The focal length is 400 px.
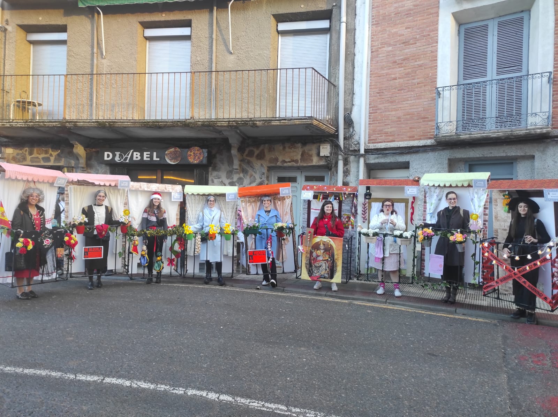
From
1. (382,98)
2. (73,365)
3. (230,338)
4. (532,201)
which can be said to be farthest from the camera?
(382,98)

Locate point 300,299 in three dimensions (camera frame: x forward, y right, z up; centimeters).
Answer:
(730, 39, -165)

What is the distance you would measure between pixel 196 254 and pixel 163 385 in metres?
4.95

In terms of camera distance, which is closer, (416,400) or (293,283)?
(416,400)

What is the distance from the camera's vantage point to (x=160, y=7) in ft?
38.4

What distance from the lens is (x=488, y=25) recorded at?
9.49 m

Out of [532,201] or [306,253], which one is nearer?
[532,201]

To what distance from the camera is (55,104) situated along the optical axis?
40.6 feet

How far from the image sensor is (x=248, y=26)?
36.9 feet

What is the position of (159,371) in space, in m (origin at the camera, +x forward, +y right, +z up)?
(3.92, -1.16, -1.59)

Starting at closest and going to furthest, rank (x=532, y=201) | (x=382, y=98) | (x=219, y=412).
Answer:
(x=219, y=412)
(x=532, y=201)
(x=382, y=98)

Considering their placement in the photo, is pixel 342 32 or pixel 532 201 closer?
pixel 532 201

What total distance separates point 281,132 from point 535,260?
21.6 feet

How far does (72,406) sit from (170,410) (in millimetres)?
802

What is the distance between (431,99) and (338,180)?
294 cm

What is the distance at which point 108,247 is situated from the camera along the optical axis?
8.09 meters

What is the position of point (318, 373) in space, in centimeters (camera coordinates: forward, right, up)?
(400, 40, -164)

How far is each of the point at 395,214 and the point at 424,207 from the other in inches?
37.2

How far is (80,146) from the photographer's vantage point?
38.8 feet

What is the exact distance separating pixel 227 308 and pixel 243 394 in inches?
113

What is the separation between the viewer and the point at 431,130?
376 inches

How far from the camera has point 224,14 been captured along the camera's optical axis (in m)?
11.4

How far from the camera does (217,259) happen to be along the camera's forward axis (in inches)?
332
